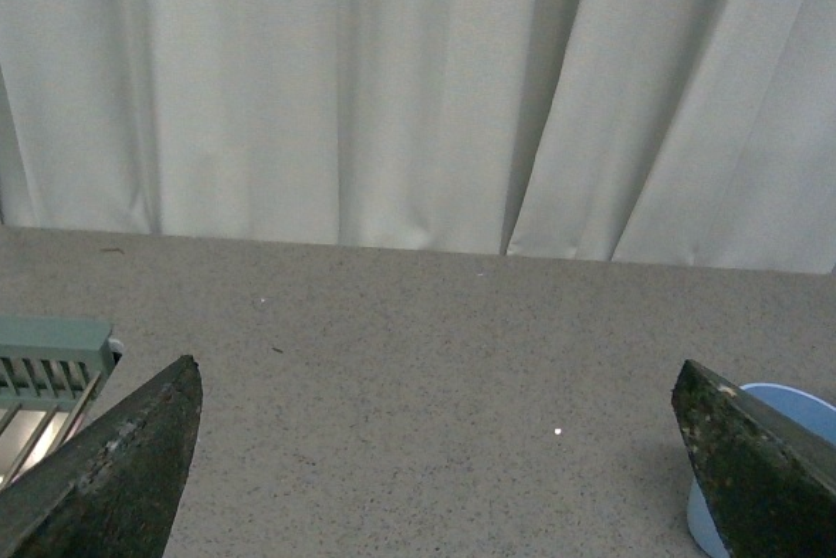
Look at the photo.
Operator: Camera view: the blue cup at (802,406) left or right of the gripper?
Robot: I'd say right.
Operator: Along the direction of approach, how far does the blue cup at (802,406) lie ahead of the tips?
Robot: 7.2 inches or so.
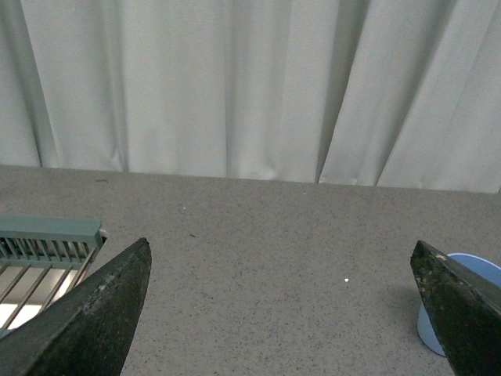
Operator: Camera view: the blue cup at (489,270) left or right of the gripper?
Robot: I'd say right.
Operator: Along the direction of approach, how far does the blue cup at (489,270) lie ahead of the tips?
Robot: 7.1 inches or so.
